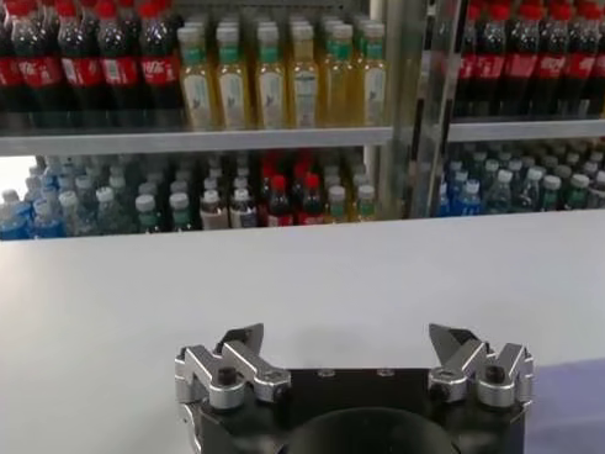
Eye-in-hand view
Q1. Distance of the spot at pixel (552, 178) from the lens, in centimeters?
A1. 99.2

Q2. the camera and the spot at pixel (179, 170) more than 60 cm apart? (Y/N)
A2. Y

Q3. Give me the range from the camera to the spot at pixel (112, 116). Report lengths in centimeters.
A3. 83.2

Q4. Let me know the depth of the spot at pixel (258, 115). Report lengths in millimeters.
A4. 862

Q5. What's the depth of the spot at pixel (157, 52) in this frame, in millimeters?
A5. 779

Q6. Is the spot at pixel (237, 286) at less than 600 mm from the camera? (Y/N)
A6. Y

